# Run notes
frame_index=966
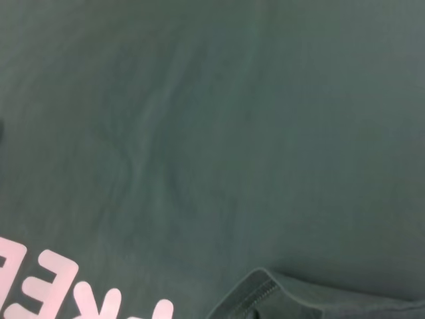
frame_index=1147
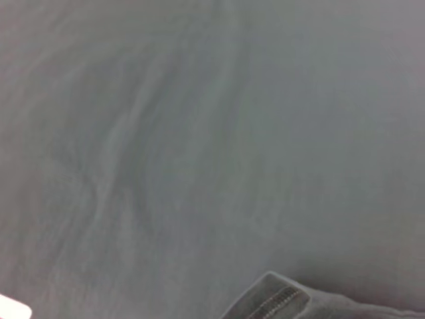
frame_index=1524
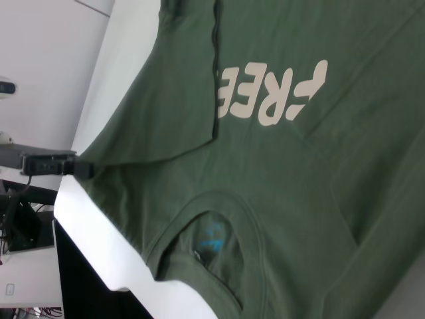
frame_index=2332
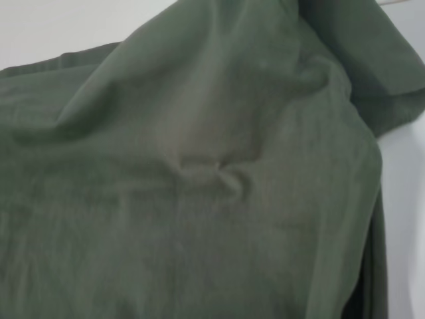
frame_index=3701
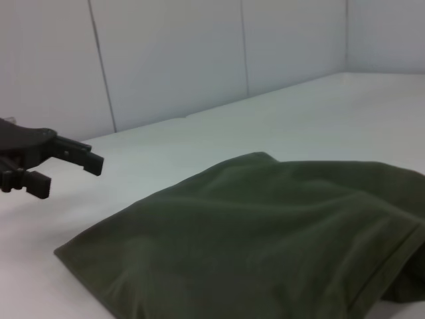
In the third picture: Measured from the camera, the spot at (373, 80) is 11 inches away.
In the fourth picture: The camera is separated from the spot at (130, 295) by 9 inches.
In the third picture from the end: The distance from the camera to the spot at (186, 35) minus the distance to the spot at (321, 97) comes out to 9 inches.
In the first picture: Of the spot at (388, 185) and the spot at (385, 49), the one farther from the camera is the spot at (385, 49).
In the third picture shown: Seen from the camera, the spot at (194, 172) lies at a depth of 17 inches.
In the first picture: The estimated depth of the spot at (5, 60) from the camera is 15 inches.
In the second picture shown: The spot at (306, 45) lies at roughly 12 inches from the camera.
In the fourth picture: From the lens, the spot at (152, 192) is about 11 inches away.
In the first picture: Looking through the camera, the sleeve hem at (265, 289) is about 10 inches away.
